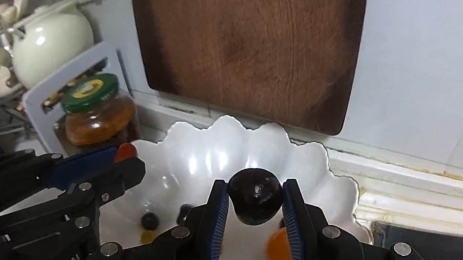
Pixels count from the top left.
### What is the depth value of the dark plum?
A. 9.2 in B. 4.3 in
B

### What's the dark plum's width?
A. 1.0 in B. 0.6 in
A

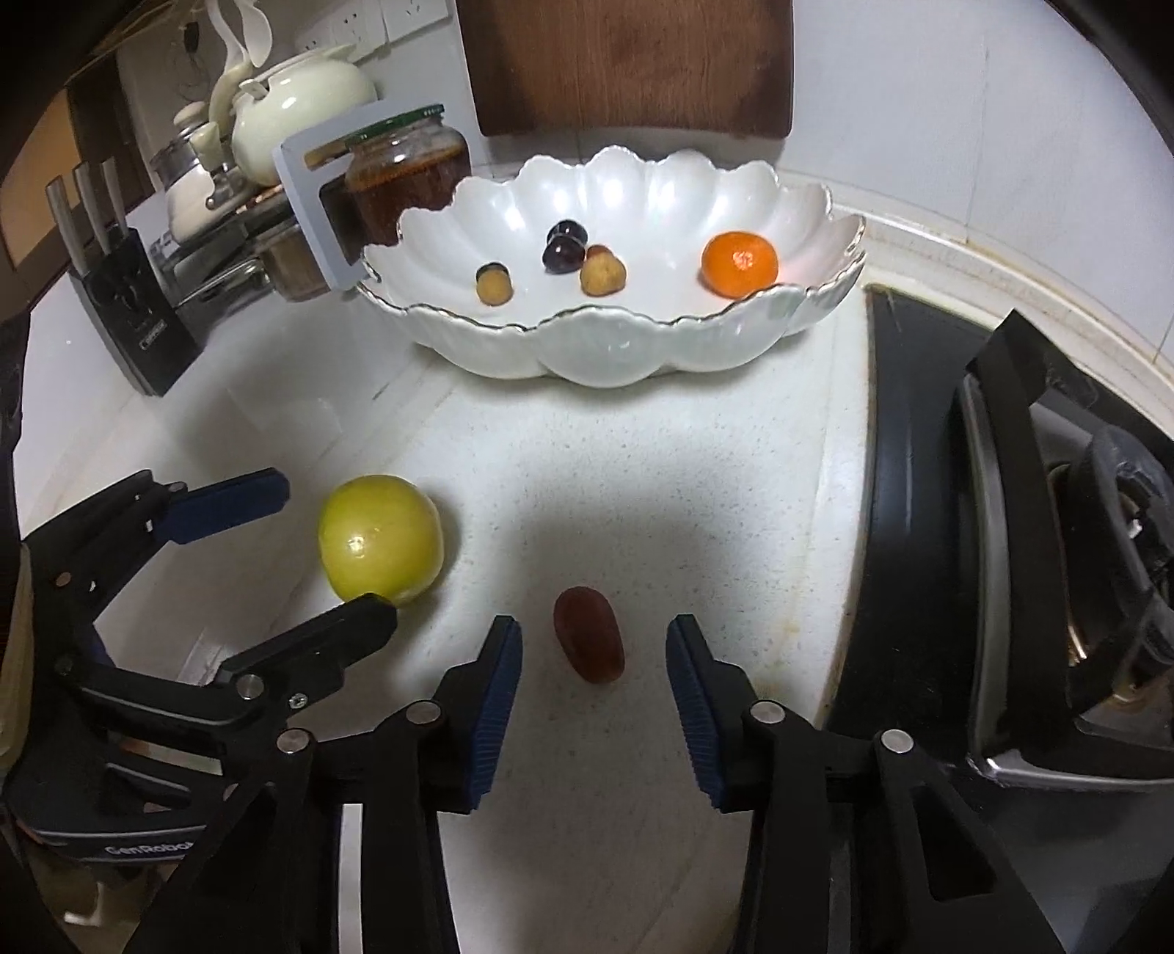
### What is the depth value of the orange mandarin?
A. 14.9 in B. 8.4 in C. 4.8 in D. 26.3 in
B

### What's the small dark red fruit's width?
0.8 in

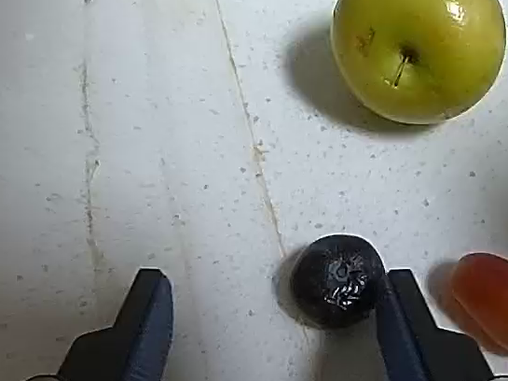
### What is the depth value of the cherry tomato?
A. 0.7 in B. 1.3 in C. 2.4 in D. 4.6 in
D

### What's the blueberry's width?
0.9 in

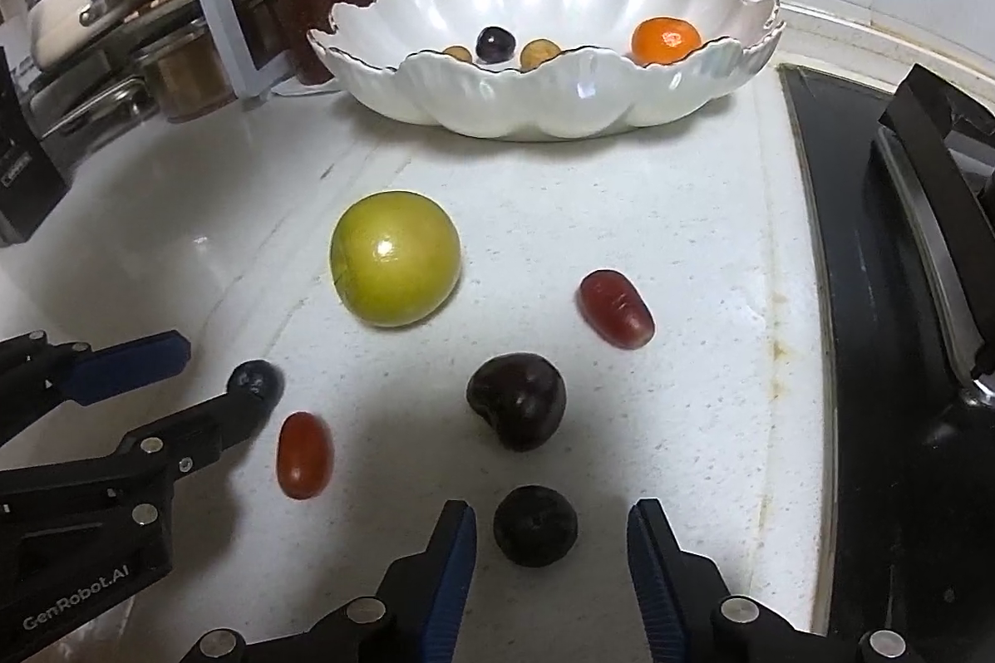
### What is the depth value of the small dark fruit?
A. 5.1 in B. 3.3 in
A

### What's the small dark fruit's width?
A. 0.9 in B. 1.8 in C. 3.6 in D. 7.1 in
A

